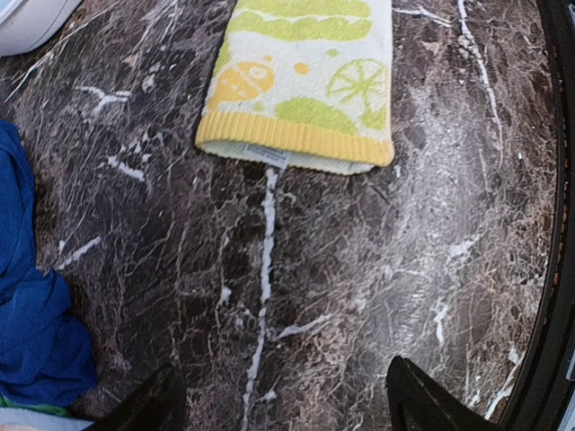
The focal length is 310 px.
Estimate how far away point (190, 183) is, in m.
0.195
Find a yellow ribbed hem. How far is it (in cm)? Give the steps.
Location: (276, 134)
Edges: (197, 130), (392, 145)
Span in the image = √((392 − 197)² + (145 − 130)²) = 196 px
Actual span ≈ 11.9 cm
Distance from the camera = focal length × actual span ÷ span in the image = 310 × 11.9 ÷ 196 = 18.8 cm
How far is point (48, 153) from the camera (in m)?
0.212
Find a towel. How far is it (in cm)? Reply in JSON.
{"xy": [300, 94], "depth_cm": 18.2}
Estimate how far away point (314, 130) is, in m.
0.176
